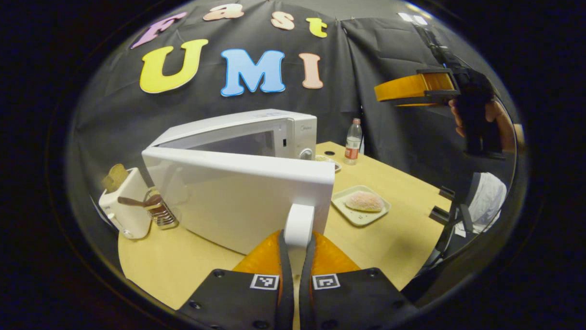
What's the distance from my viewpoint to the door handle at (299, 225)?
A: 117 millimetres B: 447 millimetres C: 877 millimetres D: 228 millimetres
A
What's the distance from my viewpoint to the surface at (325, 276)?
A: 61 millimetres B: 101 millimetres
A
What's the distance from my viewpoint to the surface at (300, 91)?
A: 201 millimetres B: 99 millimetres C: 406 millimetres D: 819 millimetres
D
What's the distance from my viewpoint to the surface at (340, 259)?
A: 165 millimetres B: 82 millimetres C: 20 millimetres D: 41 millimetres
B
